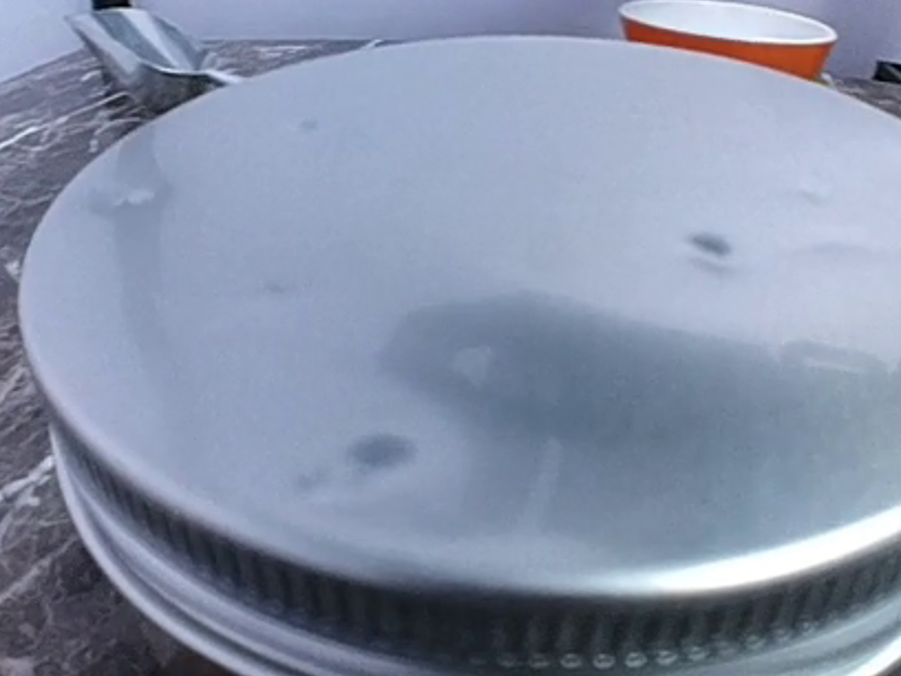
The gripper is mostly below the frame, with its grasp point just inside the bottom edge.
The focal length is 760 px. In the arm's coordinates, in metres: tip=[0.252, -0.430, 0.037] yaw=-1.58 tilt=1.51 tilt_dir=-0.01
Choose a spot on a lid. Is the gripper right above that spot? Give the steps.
Lid: pixel (566, 389)
Spot straight below the gripper: (525, 664)
Offset right in the picture ≈ 0.000 m
Offset up in the picture ≈ -0.024 m (measured in the arm's xy plane; from this camera angle, the point appears above the landing spot)
Picture right, in the arm's axes = (cos(yaw), sin(yaw)) = (cos(-1.58), sin(-1.58)) = (-0.009, -1.000)
Picture up, in the arm's axes = (-sin(yaw), cos(yaw)) = (1.000, -0.009)
Move = offset right × picture right + offset up × picture up = 0.000 × (-0.009, -1.000) + (-0.024) × (1.000, -0.009) = (-0.024, 0.000) m
Goal = tip + move = (0.252, -0.430) + (-0.024, 0.000) = (0.228, -0.430) m
Length of the move = √((-0.024)² + 0.000²) = 0.024 m
Lined up (within 0.02 m)? 0.024 ≥ 0.02, so no
